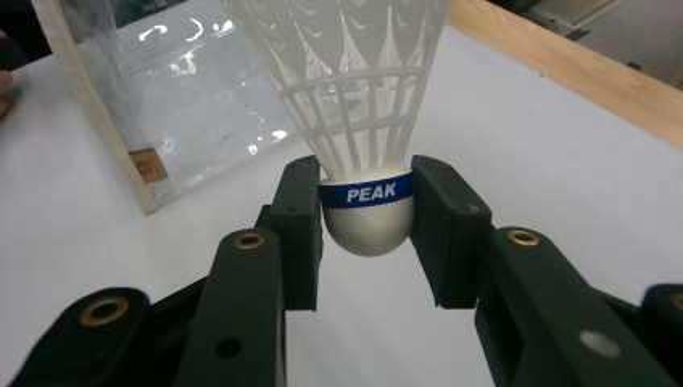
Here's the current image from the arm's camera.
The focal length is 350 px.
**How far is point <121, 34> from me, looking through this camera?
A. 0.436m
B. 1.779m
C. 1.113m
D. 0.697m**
A

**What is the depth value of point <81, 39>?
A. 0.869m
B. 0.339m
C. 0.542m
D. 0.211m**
D

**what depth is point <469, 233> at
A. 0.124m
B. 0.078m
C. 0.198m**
B

